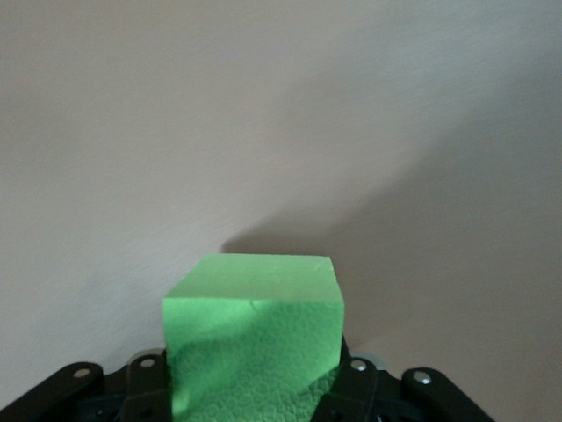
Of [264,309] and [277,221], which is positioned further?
[277,221]

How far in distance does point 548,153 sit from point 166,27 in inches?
7.71

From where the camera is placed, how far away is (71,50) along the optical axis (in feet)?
0.574

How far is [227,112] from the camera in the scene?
171 mm

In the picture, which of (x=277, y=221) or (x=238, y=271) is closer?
(x=238, y=271)

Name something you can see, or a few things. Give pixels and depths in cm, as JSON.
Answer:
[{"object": "green block", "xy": [252, 347], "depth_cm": 10.9}]

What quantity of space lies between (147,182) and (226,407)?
117mm

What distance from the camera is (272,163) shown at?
0.563 feet

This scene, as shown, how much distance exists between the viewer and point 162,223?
179 millimetres

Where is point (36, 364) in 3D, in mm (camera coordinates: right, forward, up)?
(-142, 194, -86)

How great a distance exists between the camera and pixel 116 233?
0.182 m

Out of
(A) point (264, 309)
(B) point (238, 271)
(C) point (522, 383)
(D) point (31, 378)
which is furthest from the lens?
(D) point (31, 378)

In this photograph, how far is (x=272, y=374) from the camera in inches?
4.34

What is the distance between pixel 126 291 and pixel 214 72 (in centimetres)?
12.5

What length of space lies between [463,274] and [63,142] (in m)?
0.218

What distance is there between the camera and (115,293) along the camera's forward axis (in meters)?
0.185

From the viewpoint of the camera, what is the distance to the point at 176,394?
0.112 metres

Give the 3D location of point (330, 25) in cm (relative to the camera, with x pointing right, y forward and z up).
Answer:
(2.3, 16.3, 9.1)
